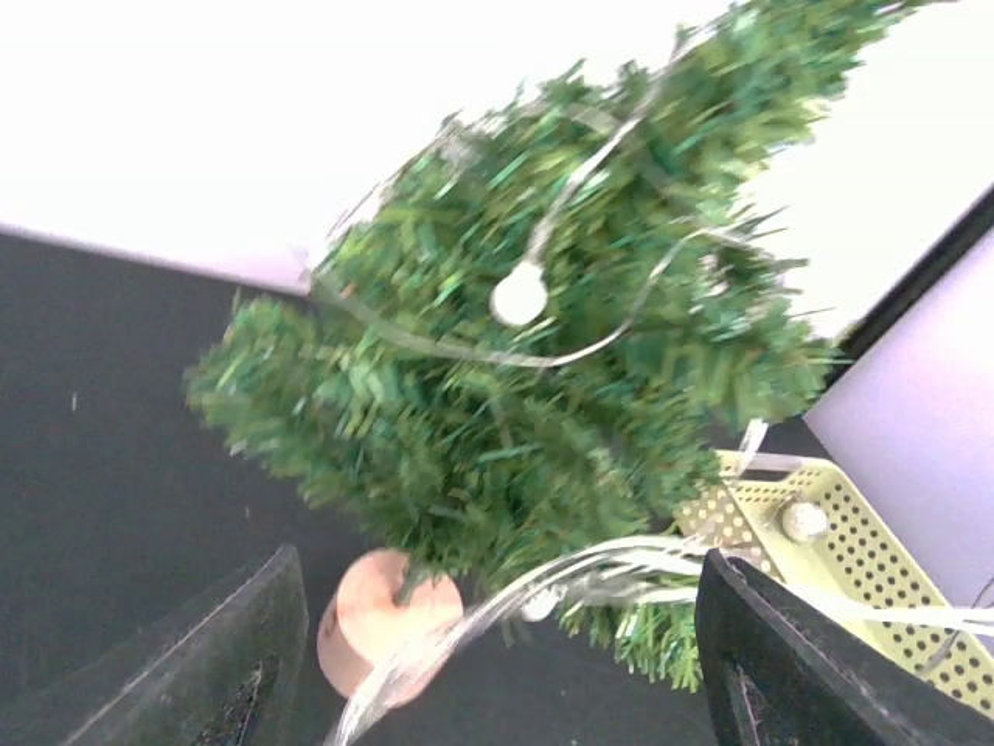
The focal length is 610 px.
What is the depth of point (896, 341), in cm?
88.6
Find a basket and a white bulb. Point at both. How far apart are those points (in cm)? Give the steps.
Basket: at (861, 560), depth ≈ 64.1 cm
White bulb: at (519, 299), depth ≈ 18.6 cm
Offset in the image plane ≈ 43.7 cm
Depth offset = 64.1 − 18.6 = 45.5 cm
Straight-line distance = √(offset in the image plane² + depth offset²) = √(43.7² + 45.5²) = 63.1 cm
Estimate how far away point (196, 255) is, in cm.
61.9
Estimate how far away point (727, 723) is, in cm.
8.3
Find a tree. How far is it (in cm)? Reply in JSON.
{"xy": [485, 462], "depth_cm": 21.2}
